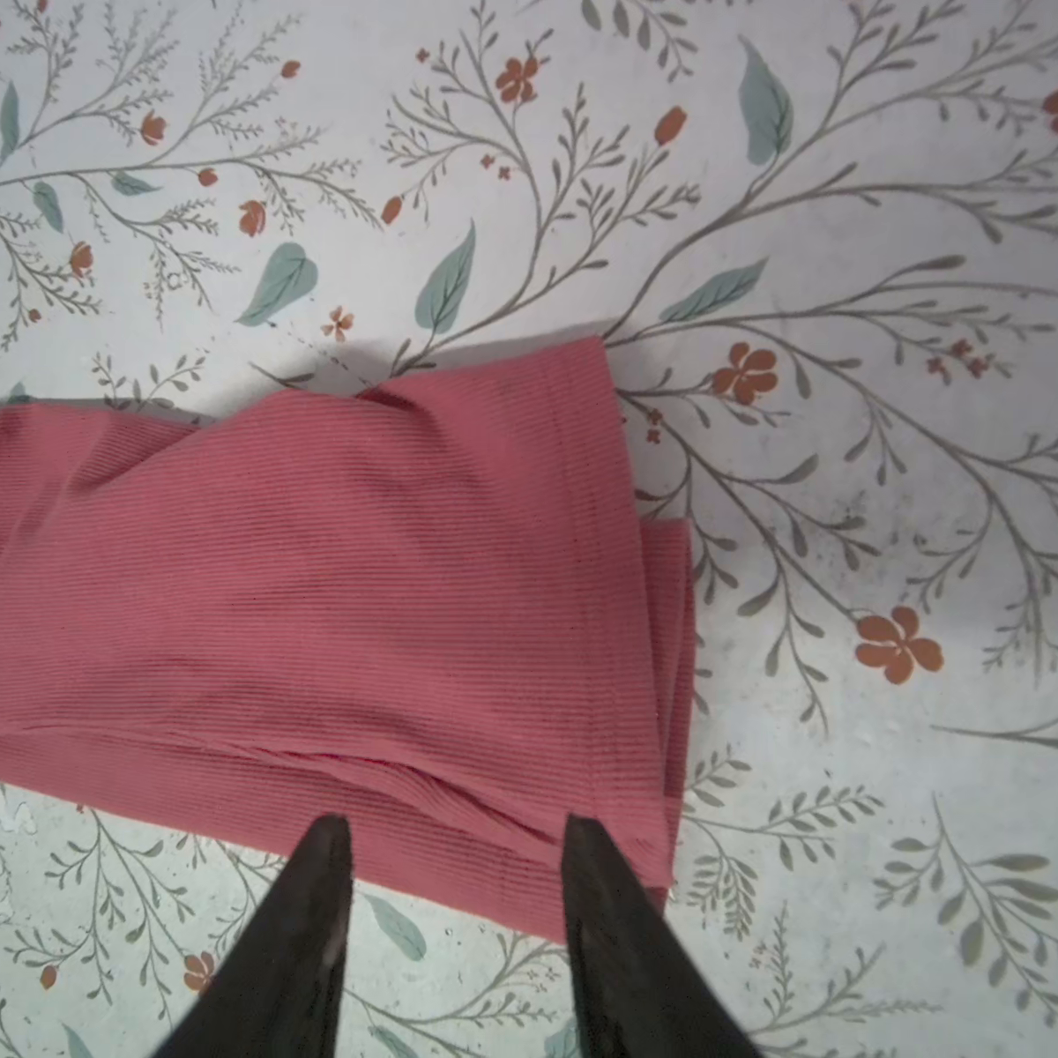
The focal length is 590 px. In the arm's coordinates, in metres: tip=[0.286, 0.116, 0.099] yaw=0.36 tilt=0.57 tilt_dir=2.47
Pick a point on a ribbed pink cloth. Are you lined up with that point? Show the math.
Ribbed pink cloth: at (331, 604)
Spot straight below the gripper: (528, 723)
Gap right in the picture ≈ -0.060 m
Gap up in the picture ≈ 0.027 m
Picture right, in the arm's axes = (cos(yaw), sin(yaw)) = (cos(0.36), sin(0.36)) = (0.936, 0.352)
Picture up, in the arm's axes = (-sin(yaw), cos(yaw)) = (-0.352, 0.936)
Move = gap right × picture right + gap up × picture up = -0.060 × (0.936, 0.352) + 0.027 × (-0.352, 0.936) = (-0.066, 0.004) m
Goal = tip + move = (0.286, 0.116) + (-0.066, 0.004) = (0.220, 0.120) m
Distance to move = √((-0.066)² + 0.004²) = 0.066 m
Lined up (within 0.02 m)? 0.066 ≥ 0.02, so no
